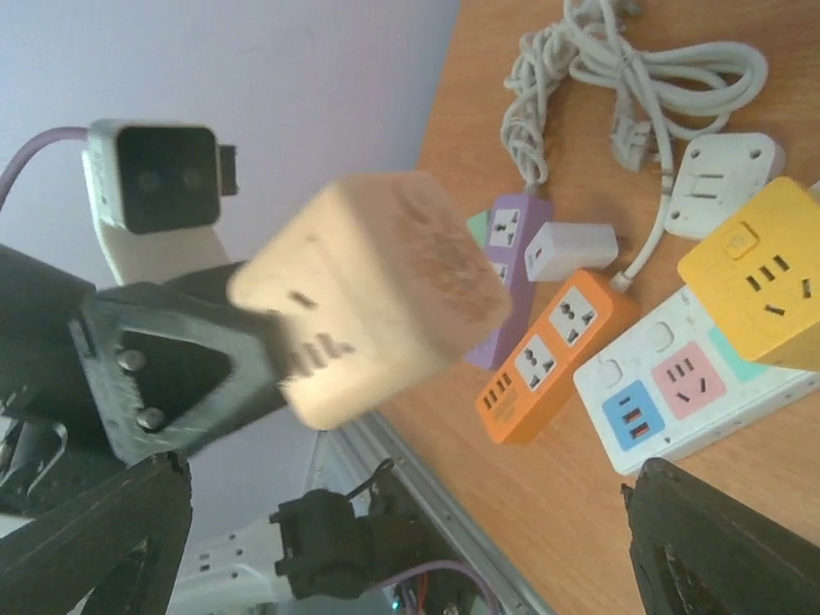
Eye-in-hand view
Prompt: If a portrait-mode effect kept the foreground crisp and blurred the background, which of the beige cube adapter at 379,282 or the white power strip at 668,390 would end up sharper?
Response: The beige cube adapter.

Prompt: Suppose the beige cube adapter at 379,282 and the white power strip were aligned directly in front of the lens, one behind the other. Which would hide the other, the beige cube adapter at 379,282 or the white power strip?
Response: The beige cube adapter.

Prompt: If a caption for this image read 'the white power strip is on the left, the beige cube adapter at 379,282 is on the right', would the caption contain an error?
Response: Yes.

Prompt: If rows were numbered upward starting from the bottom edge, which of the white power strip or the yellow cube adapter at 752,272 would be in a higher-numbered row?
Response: The yellow cube adapter.

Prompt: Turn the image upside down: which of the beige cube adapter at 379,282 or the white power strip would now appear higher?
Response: The white power strip.

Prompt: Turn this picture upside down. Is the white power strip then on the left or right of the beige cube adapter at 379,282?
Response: Left.

